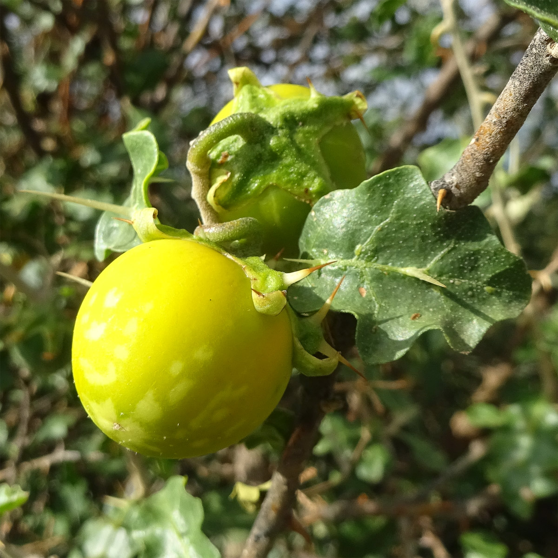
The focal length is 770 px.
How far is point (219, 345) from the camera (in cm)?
9.6
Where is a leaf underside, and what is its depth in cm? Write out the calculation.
Pixel: (406, 267)
Opposite edges: (302, 233), (527, 302)
Size in the image = sqrt((527 - 302)**2 + (302 - 233)**2) = 235 px
True size ~ 3.2 cm
Distance from the camera = focal length * true size / size in the image = 770 * 3.2 / 235 = 10.5 cm
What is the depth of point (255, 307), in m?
0.10
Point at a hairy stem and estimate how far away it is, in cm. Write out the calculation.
Pixel: (207, 143)
Opposite edges: (193, 199), (243, 112)
Size in the image = sqrt((243 - 193)**2 + (199 - 112)**2) = 100 px
True size ~ 1.4 cm
Distance from the camera = focal length * true size / size in the image = 770 * 1.4 / 100 = 10.8 cm
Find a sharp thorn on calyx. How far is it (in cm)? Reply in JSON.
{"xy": [302, 273], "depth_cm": 10.1}
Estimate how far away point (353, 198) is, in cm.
10.7
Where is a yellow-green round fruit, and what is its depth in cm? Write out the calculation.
Pixel: (177, 350)
Opposite edges: (97, 278), (257, 424)
Size in the image = sqrt((257 - 97)**2 + (424 - 278)**2) = 217 px
True size ~ 2.7 cm
Distance from the camera = focal length * true size / size in the image = 770 * 2.7 / 217 = 9.6 cm
